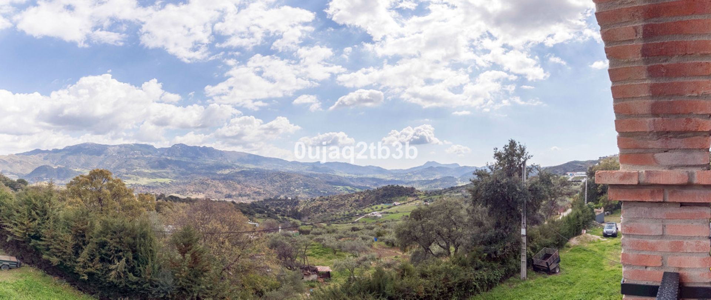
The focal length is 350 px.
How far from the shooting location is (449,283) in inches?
640

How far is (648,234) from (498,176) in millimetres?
18614

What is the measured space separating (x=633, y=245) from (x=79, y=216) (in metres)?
26.2

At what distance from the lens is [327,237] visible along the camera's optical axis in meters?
45.7

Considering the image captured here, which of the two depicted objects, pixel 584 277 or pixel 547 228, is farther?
pixel 547 228

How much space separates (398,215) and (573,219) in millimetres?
47821

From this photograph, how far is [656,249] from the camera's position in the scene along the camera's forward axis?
7.44ft

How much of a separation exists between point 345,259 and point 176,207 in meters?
18.4

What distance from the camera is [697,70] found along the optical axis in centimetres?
215

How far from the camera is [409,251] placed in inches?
1102

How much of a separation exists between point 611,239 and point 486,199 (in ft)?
41.1

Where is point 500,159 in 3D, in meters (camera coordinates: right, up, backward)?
(8.43, -0.53, -20.41)

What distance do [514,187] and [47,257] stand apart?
2609cm

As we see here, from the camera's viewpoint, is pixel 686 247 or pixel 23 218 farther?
pixel 23 218

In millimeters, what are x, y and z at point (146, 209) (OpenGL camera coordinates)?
(-19245, -5506, -32219)

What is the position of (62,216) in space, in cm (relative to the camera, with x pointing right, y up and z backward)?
(-1741, -395, -2081)

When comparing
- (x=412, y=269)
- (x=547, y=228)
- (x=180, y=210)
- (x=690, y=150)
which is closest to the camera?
(x=690, y=150)

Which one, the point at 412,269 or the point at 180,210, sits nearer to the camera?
the point at 412,269

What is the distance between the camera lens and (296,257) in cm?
3553

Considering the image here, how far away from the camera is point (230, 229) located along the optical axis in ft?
81.3

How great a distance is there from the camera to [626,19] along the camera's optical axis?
2.31 m

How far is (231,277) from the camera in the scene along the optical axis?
21641 mm

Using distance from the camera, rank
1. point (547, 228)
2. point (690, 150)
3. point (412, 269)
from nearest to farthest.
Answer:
1. point (690, 150)
2. point (412, 269)
3. point (547, 228)
